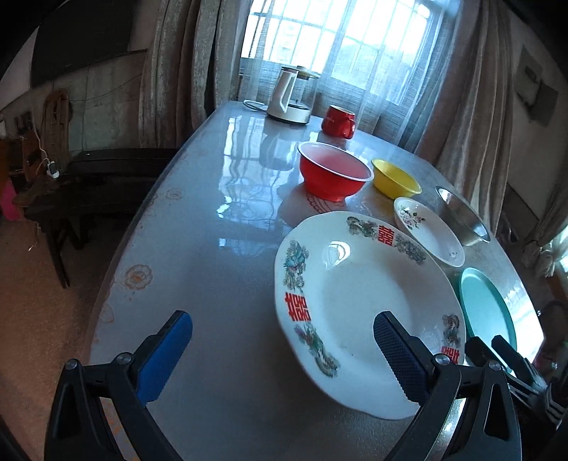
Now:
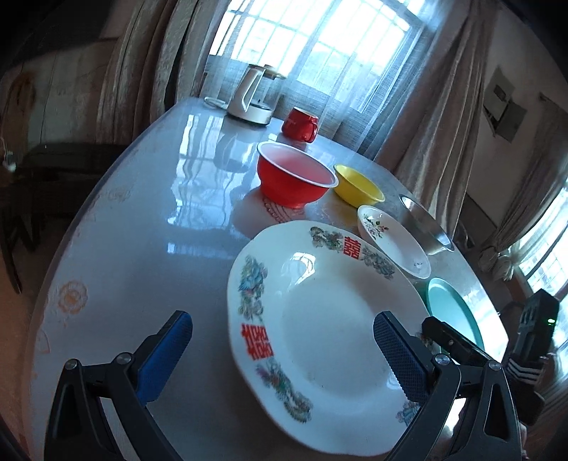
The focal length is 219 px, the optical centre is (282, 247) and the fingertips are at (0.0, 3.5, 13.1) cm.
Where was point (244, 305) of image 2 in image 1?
[288, 278]
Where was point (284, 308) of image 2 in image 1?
[322, 284]
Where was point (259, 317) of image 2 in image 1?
[300, 289]
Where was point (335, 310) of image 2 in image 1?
[368, 290]
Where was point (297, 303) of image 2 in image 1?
[334, 282]
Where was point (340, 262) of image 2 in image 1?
[375, 248]
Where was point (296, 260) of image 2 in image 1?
[334, 247]
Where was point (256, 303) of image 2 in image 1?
[298, 278]
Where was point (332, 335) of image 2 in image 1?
[365, 312]
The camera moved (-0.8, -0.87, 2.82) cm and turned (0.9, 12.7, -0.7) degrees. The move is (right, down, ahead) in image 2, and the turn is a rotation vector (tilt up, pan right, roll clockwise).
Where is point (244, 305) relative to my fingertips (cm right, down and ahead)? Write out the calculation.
Match in image 1: (288, 278)
Lens distortion: small
With the camera's turn undone = (288, 278) rotated by (-0.9, -12.7, 0.7) degrees = (238, 282)
Disparity in y = 282 - 305 = -23 px
Pixels from centre = 282 - 247 = 35 px
Depth = (focal length * move down - pixels from centre * move ahead) / disparity = (219 * (-0.87) - 35 * 2.82) / (-23) = (-190.53 - 98.7) / (-23) = -289.23 / (-23) = 12.6 cm
Right of the camera: about -2.3 cm
Down from the camera: about 3.5 cm
From the fingertips = (right, down, depth) - fingertips = (-2.3, 3.5, 12.6) - (0.0, 3.5, 13.1) = (-2.3, 0.0, -0.5) cm
Between the fingers? maybe
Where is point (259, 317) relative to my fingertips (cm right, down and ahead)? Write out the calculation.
Match in image 1: (300, 289)
Lens distortion: too large to triangulate
Depth: about 12.2 cm
Right of the camera: about -1.3 cm
Down from the camera: about 4.1 cm
From the fingertips = (right, down, depth) - fingertips = (-1.3, 4.1, 12.2) - (0.0, 3.5, 13.1) = (-1.3, 0.6, -0.9) cm
Between the fingers? yes
